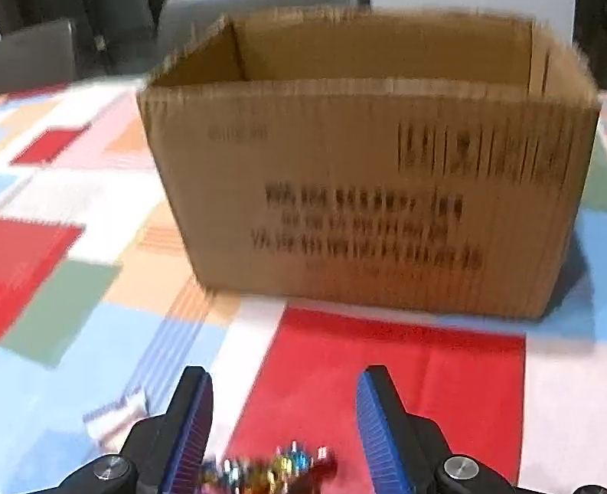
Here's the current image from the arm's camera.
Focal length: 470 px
The distance from the cardboard box at [377, 176] to the surface at [60, 383] is 244 millimetres.
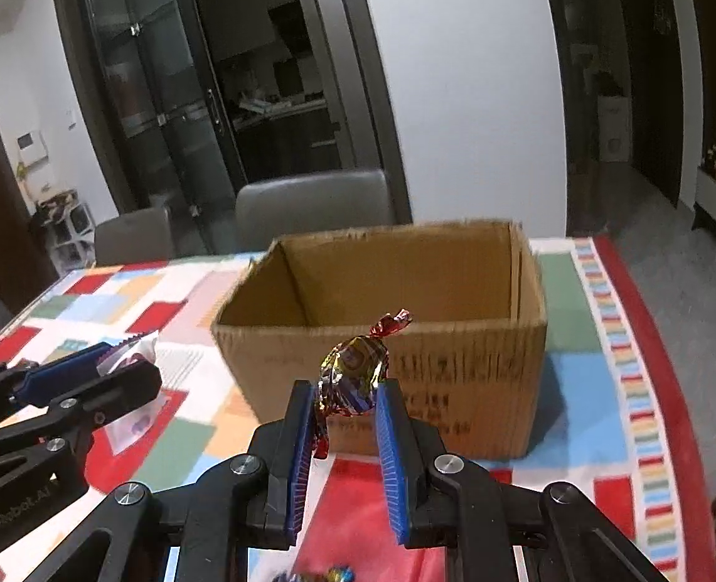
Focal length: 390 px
The distance from the cardboard box at [475, 382] to the surface at [134, 110] is 2042 millimetres.
